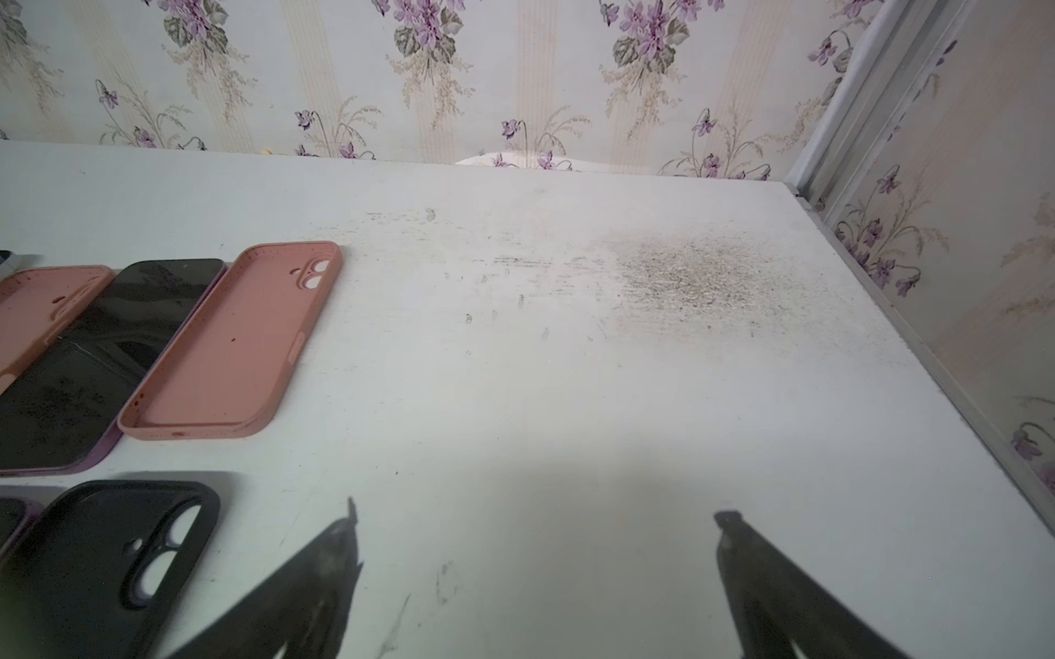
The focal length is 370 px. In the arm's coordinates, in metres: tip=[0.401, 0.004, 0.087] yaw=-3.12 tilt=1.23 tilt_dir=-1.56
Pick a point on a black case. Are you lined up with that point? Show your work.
Black case: pixel (111, 621)
Where the gripper would land, going straight down: (529, 603)
Offset right in the image ≈ -0.160 m
Offset up in the image ≈ -0.008 m
Image right, in the arm's axes = (cos(yaw), sin(yaw)) = (cos(-3.12), sin(-3.12)) = (-1.000, -0.022)
Image up, in the arm's axes = (-sin(yaw), cos(yaw)) = (0.022, -1.000)
Move = offset right * image right + offset up * image up = -0.160 * (-1.000, -0.022) + (-0.008) * (0.022, -1.000) = (0.160, 0.012) m
New position = tip + move = (0.401, 0.004) + (0.160, 0.012) = (0.561, 0.016) m
Distance to move = sqrt(0.160^2 + 0.012^2) = 0.160 m
Lined up (within 0.02 m)? 0.160 >= 0.02, so no
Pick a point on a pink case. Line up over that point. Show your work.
Pink case: pixel (214, 385)
Where the gripper would land, going straight down: (529, 603)
Offset right in the image ≈ -0.184 m
Offset up in the image ≈ 0.096 m
Image right, in the arm's axes = (cos(yaw), sin(yaw)) = (cos(-3.12), sin(-3.12)) = (-1.000, -0.022)
Image up, in the arm's axes = (-sin(yaw), cos(yaw)) = (0.022, -1.000)
Move = offset right * image right + offset up * image up = -0.184 * (-1.000, -0.022) + 0.096 * (0.022, -1.000) = (0.186, -0.092) m
New position = tip + move = (0.401, 0.004) + (0.186, -0.092) = (0.587, -0.088) m
Distance to move = sqrt(0.186^2 + (-0.092)^2) = 0.208 m
Lined up before the move (within 0.02 m)? 0.208 >= 0.02, so no
